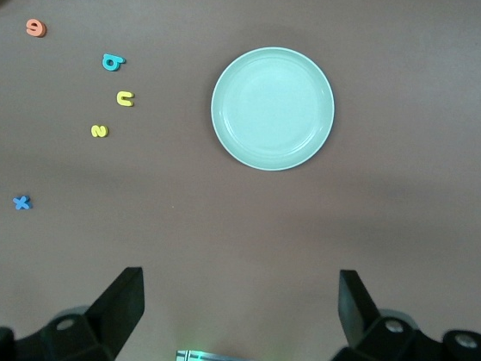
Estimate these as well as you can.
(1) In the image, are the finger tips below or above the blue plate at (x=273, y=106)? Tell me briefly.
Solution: In the image, the finger tips are below the blue plate at (x=273, y=106).
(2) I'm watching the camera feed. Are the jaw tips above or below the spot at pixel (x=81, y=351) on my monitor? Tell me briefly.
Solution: In the 2D image, the jaw tips are above the spot at pixel (x=81, y=351).
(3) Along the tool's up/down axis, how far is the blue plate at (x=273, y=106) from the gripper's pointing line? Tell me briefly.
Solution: Roughly 9.5 cm up.
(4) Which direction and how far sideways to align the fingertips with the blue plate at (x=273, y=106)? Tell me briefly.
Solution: Just about 2.6 cm right.
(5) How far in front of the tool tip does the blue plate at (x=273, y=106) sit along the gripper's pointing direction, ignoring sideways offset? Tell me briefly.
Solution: Roughly 40.7 cm.
